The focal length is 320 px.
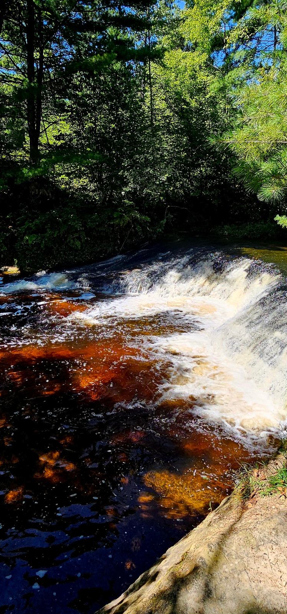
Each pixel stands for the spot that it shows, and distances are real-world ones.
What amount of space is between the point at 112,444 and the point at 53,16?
12207mm

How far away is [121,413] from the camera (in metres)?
4.04

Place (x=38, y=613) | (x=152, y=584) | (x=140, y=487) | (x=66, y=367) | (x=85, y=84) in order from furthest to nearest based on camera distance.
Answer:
(x=85, y=84) → (x=66, y=367) → (x=140, y=487) → (x=38, y=613) → (x=152, y=584)

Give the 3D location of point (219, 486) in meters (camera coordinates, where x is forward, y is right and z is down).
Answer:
(3.00, 0.73, 1.72)

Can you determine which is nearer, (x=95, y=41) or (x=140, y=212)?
(x=95, y=41)

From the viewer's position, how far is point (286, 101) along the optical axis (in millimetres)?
3902

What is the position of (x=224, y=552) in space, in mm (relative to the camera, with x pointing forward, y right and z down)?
(1703, 442, 1337)

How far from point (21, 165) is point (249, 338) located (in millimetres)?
8885

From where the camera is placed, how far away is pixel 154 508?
282 centimetres

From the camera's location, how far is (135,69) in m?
12.1

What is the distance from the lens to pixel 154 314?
7.41 meters

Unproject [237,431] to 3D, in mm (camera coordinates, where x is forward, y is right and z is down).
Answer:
(3706, 1118, 1484)

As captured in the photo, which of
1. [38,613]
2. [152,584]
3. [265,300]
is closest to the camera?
[152,584]

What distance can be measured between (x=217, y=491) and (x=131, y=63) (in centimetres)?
1377

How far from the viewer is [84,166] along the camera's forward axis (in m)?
12.2

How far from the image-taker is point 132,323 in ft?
22.4

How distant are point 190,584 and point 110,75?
13.1m

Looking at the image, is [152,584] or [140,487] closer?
[152,584]

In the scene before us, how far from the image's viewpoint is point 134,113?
473 inches

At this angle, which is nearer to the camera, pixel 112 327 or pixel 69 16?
pixel 112 327

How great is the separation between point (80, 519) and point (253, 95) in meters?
5.61

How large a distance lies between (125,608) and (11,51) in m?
14.4

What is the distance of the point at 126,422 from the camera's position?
153 inches
